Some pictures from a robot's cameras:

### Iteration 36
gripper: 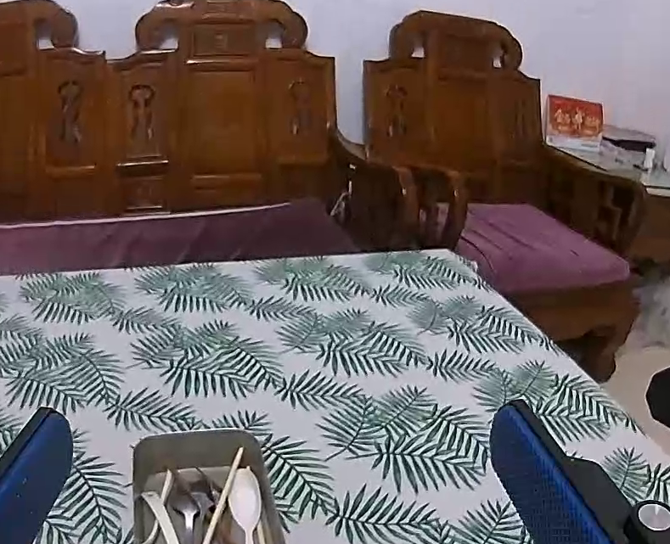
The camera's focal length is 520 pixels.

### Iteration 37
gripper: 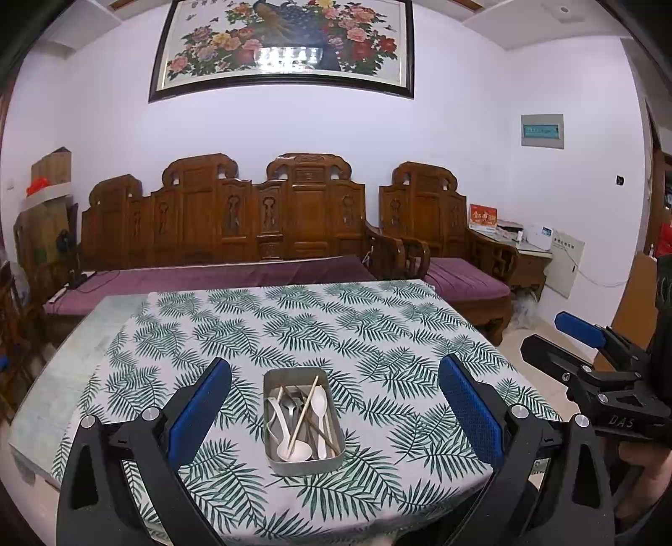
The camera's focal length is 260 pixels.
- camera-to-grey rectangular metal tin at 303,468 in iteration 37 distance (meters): 0.3
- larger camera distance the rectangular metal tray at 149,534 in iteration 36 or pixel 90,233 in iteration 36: pixel 90,233 in iteration 36
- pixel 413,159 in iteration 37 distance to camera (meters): 1.6
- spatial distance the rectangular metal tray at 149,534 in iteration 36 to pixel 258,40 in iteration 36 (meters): 1.4
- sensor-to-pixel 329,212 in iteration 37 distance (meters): 1.5
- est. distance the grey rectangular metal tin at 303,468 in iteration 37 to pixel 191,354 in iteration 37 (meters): 0.4
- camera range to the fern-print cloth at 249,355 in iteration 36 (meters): 0.7
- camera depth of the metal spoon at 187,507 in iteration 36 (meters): 0.4
